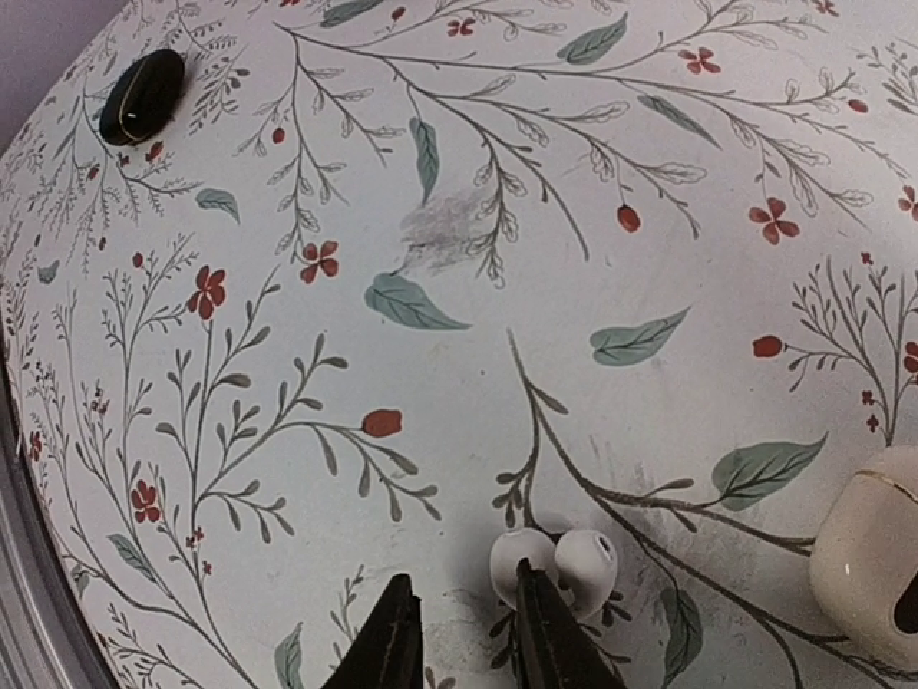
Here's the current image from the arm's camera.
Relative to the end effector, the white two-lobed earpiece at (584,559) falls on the right.
